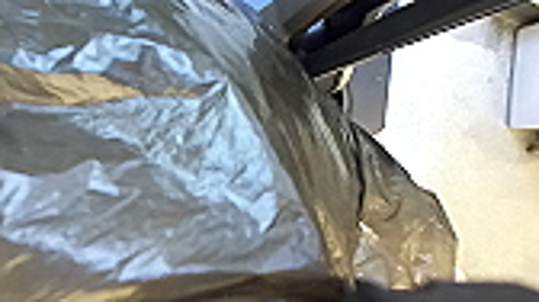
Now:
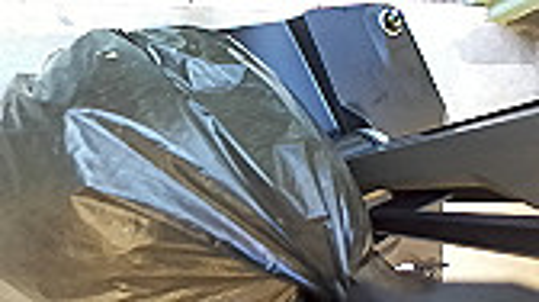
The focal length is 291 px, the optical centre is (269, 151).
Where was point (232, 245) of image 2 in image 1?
out of view
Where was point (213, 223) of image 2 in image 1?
out of view
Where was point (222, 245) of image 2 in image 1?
out of view
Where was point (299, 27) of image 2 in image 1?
out of view
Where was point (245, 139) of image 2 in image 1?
out of view
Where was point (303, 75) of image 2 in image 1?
out of view
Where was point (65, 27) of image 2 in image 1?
out of view
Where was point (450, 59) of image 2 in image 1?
hidden
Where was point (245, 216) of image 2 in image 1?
out of view
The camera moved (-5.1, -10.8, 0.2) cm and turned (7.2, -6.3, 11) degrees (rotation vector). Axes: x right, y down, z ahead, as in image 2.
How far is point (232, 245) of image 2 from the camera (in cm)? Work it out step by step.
In image 1: out of view, so can't triangulate
Estimated depth ≈ 12.5 cm
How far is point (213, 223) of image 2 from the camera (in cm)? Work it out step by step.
In image 1: out of view, so can't triangulate
Estimated depth ≈ 12.7 cm
